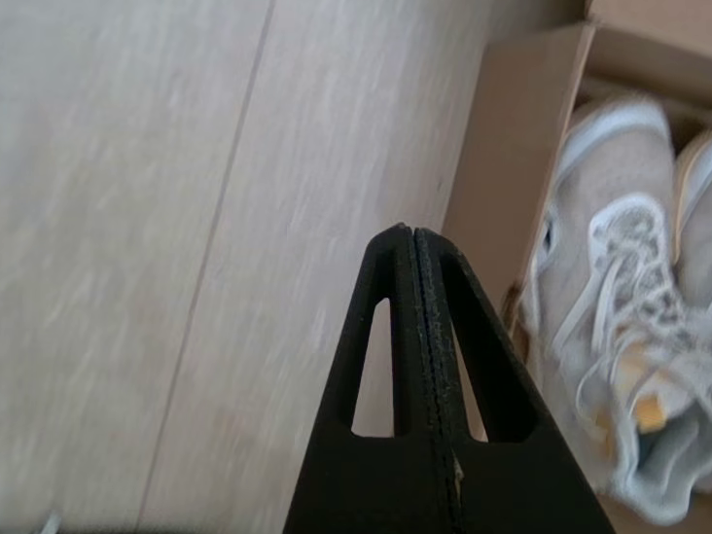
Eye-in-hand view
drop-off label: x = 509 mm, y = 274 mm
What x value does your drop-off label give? 509 mm
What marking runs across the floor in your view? A thin dark seam line runs diagonally across the pale, faintly grained floor.
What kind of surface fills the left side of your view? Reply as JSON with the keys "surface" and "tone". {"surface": "floor", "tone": "light"}
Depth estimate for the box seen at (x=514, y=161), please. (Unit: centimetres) Approx. 35.4 centimeters
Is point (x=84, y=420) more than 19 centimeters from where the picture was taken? Yes
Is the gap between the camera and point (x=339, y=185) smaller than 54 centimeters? Yes
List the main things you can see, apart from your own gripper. Shoes, cardboard box, floor
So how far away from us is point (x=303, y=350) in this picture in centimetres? Approx. 44.0 centimeters
